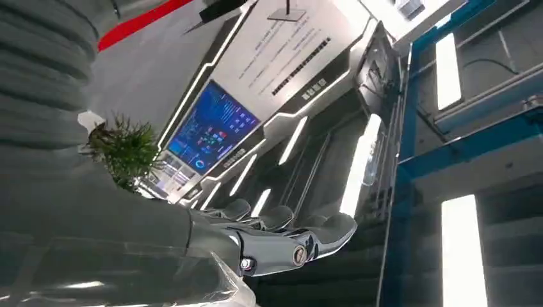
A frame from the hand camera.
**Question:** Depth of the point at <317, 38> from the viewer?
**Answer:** 486.6 cm.

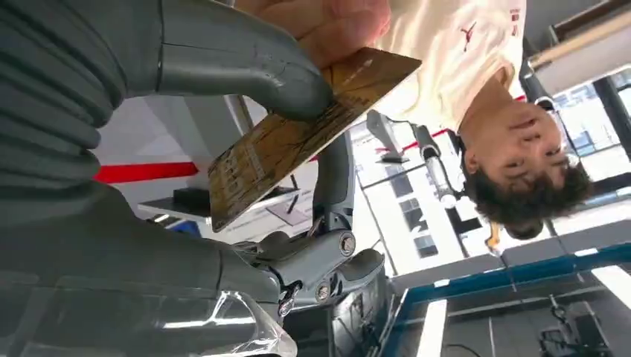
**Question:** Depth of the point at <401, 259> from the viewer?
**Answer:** 536.3 cm.

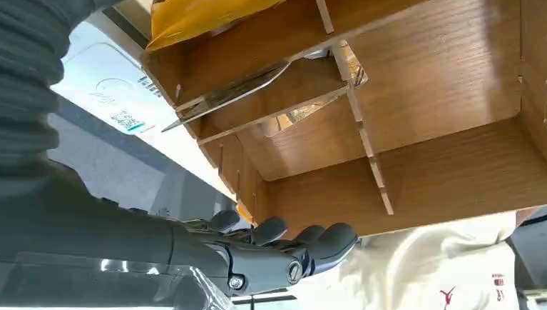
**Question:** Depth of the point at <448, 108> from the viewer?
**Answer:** 21.5 cm.

